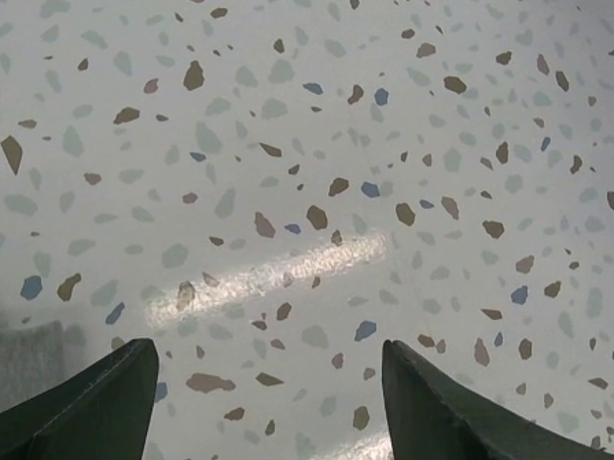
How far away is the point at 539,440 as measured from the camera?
0.259 feet

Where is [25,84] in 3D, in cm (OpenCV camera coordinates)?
(-19.2, -9.9, 36.5)

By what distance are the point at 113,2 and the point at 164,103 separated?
0.088m

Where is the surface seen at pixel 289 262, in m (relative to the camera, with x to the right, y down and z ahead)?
(-0.013, 0.024, 0.380)

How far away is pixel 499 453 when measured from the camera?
0.071m

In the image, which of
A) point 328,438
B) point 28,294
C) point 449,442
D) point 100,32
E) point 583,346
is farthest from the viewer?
point 583,346

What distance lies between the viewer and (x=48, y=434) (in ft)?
0.261

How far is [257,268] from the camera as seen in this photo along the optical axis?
37.3 centimetres

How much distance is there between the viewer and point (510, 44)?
0.491 meters

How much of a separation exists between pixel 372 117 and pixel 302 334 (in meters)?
0.182

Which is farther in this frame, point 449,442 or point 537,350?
point 537,350

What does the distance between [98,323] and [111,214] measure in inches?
2.86

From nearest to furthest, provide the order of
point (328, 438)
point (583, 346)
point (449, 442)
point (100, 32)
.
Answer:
1. point (449, 442)
2. point (328, 438)
3. point (100, 32)
4. point (583, 346)

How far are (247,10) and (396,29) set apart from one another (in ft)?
0.414

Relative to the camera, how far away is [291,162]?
1.319 ft

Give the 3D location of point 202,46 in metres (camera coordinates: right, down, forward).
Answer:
(-0.079, -0.138, 0.409)

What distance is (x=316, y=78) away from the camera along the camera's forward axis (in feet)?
1.402

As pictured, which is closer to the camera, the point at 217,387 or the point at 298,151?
the point at 217,387

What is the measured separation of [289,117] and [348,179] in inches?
2.55

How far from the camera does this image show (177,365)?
1.118 feet

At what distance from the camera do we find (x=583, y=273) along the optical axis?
445 millimetres

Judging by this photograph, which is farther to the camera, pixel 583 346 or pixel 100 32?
pixel 583 346

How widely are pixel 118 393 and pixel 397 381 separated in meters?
0.062
